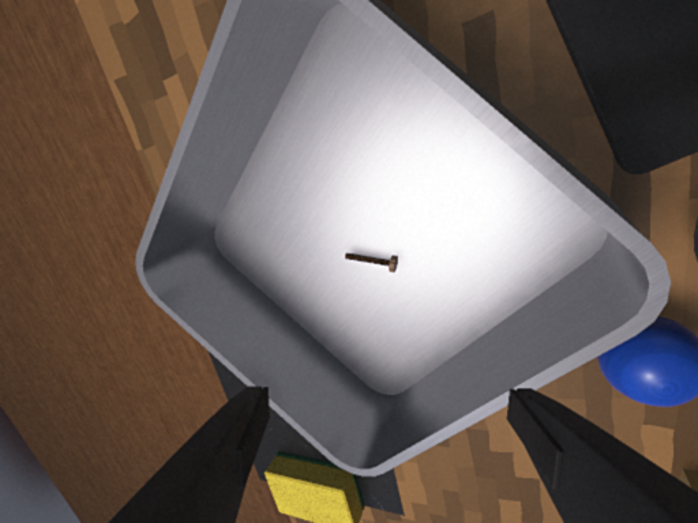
<question>Would you say the ball at (655, 365) or the bolt at (375, 260) is farther from the camera?</question>
<answer>the bolt</answer>
<question>What is the distance between the ball at (655, 365) and the bin at (381, 181), measured point to point?</question>
<answer>approx 20.5 cm</answer>
<question>Camera distance of the sponge at (314, 489)?</question>
<answer>I'd say 42.2 cm.</answer>
<question>The bin at (381, 181) and the phone at (637, 74): which one is nearer to the camera?</question>
<answer>The phone, by the look of it.</answer>
